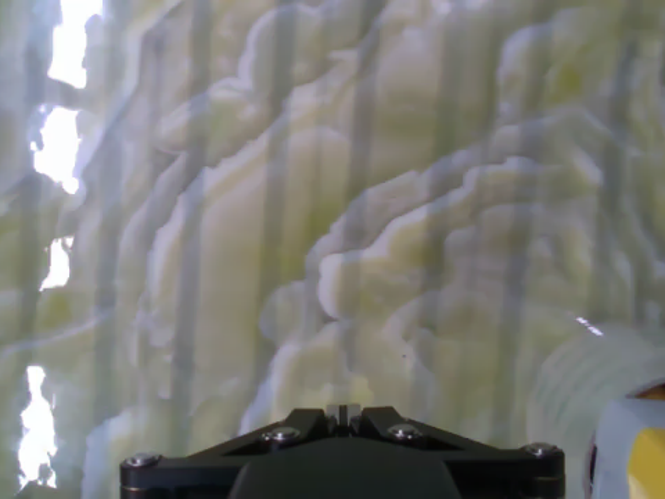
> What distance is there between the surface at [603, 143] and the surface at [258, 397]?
Approx. 20.9 centimeters
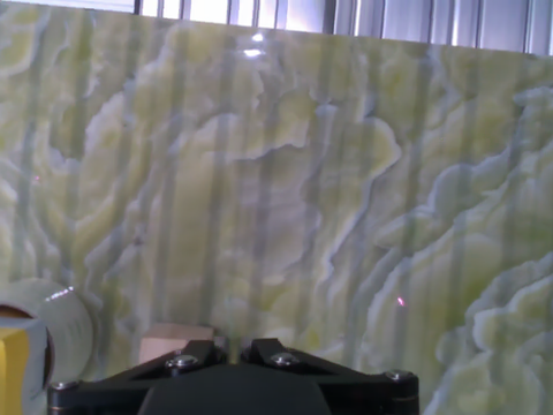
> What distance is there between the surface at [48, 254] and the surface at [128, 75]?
Approx. 16.4 centimeters
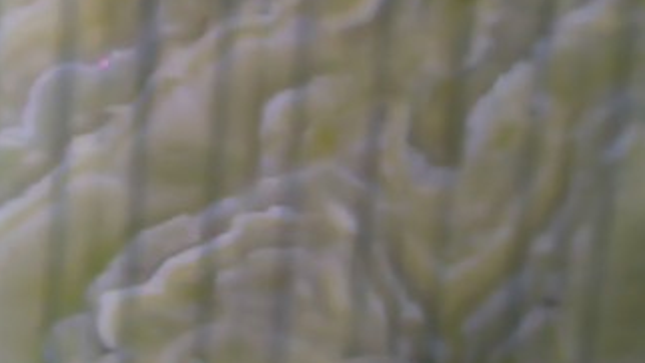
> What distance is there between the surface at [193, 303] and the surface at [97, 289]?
Approx. 5.1 centimeters
